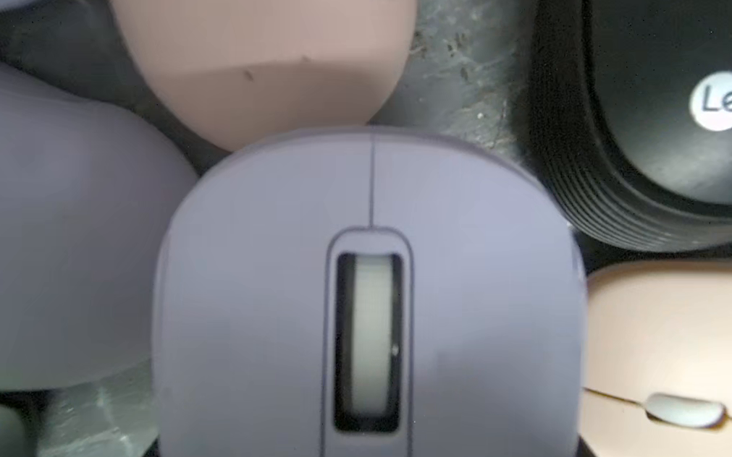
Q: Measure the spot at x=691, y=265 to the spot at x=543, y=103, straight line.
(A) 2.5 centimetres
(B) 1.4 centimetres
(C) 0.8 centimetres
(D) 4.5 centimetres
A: D
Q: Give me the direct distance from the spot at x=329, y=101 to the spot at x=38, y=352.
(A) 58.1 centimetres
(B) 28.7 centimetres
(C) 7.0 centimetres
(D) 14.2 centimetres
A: C
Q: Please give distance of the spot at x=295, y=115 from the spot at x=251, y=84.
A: 1.0 centimetres
